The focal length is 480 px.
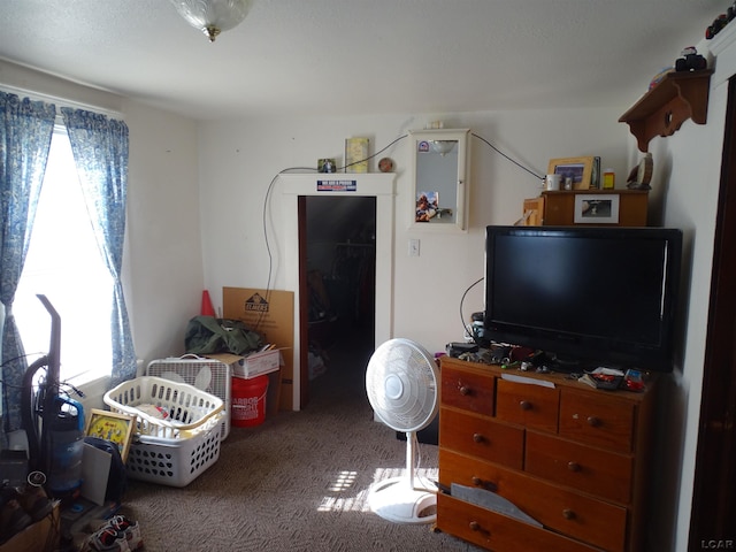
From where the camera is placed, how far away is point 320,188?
132 inches

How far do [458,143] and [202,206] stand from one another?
198 cm

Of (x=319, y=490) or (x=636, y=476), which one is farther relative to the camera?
(x=319, y=490)

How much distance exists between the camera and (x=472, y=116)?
10.1 ft

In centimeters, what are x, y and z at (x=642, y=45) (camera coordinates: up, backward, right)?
(90, -186, 107)

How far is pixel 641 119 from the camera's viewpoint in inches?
90.0

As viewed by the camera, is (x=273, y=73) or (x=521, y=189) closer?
(x=273, y=73)

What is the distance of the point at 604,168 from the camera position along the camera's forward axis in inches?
113

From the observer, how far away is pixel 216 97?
9.12 ft

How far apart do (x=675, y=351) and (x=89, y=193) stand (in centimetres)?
299

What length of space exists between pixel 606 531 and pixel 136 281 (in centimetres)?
287

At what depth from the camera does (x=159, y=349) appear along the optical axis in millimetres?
3311

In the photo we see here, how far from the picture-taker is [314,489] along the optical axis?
8.57 feet

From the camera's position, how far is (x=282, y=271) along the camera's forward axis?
356cm

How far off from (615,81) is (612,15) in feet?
2.83

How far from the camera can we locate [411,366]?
7.34 feet

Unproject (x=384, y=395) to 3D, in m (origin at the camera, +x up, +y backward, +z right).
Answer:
(-0.58, -2.33, 0.08)

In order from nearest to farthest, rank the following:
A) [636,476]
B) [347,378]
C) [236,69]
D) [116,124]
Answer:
[636,476] < [236,69] < [116,124] < [347,378]

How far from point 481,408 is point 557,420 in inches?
12.4

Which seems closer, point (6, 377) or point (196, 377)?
point (6, 377)

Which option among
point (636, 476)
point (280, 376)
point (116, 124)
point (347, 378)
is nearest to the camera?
point (636, 476)

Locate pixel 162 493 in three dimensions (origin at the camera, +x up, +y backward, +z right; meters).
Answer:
(-1.16, -2.55, -1.10)

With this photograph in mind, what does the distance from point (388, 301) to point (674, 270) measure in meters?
1.87
